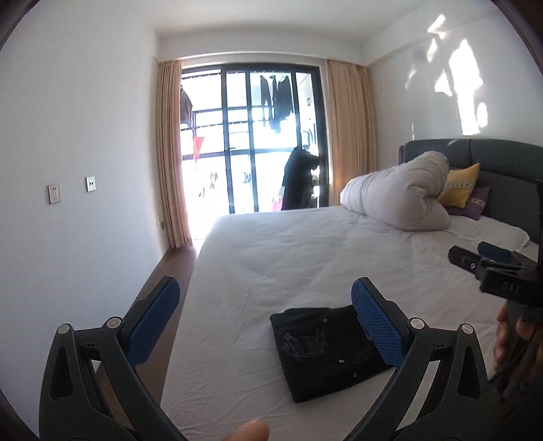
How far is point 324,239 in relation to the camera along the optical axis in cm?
102.4

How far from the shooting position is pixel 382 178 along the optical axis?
1233mm

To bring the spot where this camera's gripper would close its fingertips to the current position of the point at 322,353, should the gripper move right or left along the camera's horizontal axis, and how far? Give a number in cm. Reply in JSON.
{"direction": "right", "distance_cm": 10.5}

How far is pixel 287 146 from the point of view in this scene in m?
3.495

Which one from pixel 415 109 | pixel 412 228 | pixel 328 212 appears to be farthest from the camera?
pixel 415 109

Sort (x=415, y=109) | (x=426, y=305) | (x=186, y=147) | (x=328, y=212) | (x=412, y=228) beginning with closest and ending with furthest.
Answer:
(x=426, y=305), (x=412, y=228), (x=328, y=212), (x=415, y=109), (x=186, y=147)

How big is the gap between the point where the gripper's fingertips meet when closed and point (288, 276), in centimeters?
58.0

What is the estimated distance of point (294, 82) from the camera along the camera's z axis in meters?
3.199

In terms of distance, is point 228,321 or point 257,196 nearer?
point 228,321

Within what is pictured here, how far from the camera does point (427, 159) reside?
3.237 ft

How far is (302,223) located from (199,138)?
2698 mm

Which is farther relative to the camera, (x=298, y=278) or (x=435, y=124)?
(x=435, y=124)

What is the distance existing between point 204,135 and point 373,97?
317.5 cm

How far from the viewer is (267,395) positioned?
0.262 meters

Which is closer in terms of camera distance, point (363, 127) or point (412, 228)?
point (412, 228)

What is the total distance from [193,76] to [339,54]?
265.1cm

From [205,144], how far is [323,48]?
8.980ft

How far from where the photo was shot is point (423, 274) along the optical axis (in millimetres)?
605

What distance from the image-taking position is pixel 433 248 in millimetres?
797

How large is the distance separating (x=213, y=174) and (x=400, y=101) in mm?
3307

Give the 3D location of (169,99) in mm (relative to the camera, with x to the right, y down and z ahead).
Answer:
(-1517, -1851, 2587)

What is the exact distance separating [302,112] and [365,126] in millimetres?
1167

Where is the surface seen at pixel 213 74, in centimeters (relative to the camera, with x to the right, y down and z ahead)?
(-96.6, -258.0, 297.1)

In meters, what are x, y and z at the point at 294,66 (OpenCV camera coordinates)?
(0.481, -2.832, 3.083)

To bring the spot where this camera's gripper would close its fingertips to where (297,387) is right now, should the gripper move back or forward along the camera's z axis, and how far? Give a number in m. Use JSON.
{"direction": "forward", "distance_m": 0.135}

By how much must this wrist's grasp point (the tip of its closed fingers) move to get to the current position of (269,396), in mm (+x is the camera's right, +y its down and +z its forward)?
(3, 265, 130)

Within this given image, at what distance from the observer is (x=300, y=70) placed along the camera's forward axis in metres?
3.121
